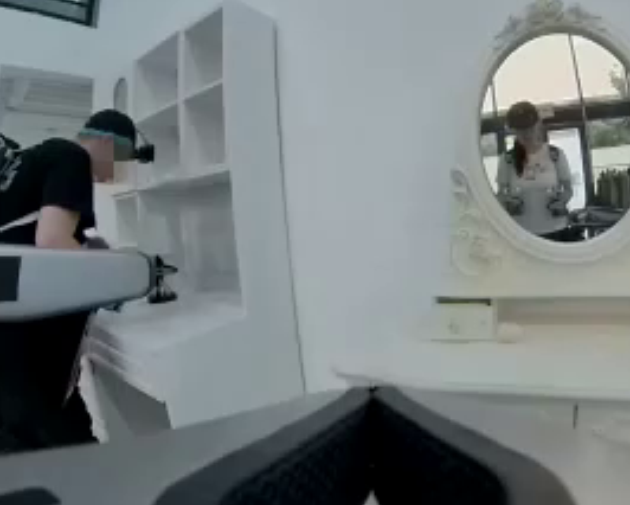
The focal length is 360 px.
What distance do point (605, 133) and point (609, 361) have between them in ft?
1.87

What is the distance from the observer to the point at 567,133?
75.8cm

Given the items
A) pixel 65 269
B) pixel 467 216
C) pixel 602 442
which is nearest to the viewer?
pixel 65 269

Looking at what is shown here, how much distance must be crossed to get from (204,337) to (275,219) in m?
0.50

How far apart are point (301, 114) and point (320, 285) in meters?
0.65

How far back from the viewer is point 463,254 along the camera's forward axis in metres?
0.95

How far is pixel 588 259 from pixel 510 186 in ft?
0.94

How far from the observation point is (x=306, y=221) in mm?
1362

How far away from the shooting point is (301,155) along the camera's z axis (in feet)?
4.35

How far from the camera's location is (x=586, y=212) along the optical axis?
762mm

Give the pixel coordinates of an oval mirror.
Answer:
[560,133]

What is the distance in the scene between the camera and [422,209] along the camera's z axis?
1059 millimetres

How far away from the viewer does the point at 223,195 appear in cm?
163.9

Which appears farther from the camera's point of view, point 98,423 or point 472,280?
point 98,423

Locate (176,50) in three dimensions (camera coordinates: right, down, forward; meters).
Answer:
(-0.660, -0.896, 1.465)

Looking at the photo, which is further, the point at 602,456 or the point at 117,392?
the point at 117,392

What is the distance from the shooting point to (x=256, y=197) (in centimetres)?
129.7

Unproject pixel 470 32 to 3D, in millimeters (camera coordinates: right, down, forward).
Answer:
(440, -641, 860)
